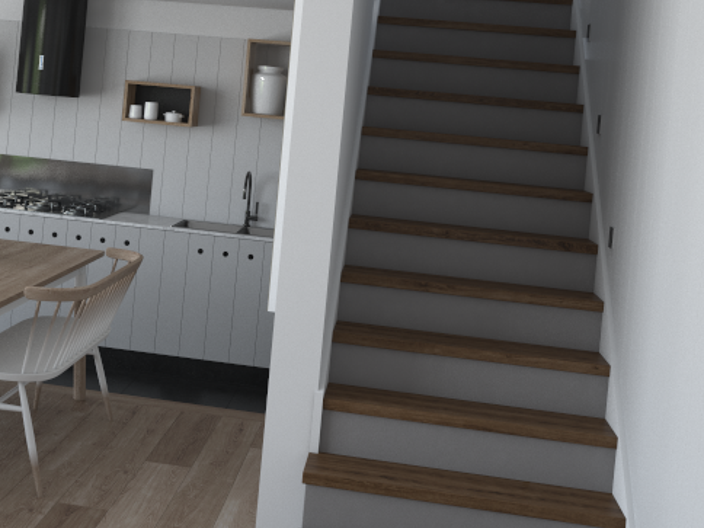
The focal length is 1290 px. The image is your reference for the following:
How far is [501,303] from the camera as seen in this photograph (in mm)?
5178

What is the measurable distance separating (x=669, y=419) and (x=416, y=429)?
101cm

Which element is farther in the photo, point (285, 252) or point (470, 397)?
point (470, 397)

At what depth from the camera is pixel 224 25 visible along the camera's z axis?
8.16 metres

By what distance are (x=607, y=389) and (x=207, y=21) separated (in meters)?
4.22

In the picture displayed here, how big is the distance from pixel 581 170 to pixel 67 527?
2731 mm

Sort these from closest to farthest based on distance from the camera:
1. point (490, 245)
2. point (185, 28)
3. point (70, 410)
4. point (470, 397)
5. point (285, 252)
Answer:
point (285, 252)
point (470, 397)
point (490, 245)
point (70, 410)
point (185, 28)

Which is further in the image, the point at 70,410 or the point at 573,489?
the point at 70,410

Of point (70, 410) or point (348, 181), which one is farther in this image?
point (70, 410)

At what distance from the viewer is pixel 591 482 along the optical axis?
4683mm

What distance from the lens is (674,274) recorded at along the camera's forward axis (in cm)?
402

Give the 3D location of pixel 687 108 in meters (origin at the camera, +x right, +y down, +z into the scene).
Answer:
(0.99, -0.47, 3.99)

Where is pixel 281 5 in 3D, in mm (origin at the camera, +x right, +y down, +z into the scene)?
(-414, -1555, 7685)

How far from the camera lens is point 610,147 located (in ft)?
17.7

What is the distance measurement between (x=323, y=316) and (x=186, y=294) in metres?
3.29

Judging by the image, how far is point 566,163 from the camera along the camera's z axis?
233 inches

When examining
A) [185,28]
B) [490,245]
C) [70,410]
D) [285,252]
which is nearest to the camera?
[285,252]

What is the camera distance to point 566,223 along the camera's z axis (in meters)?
5.68

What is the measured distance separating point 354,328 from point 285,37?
3.54m

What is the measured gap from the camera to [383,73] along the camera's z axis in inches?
254

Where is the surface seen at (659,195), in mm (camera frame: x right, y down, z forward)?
(972, -229, 4316)

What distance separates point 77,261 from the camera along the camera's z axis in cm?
600

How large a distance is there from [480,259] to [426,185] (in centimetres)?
44
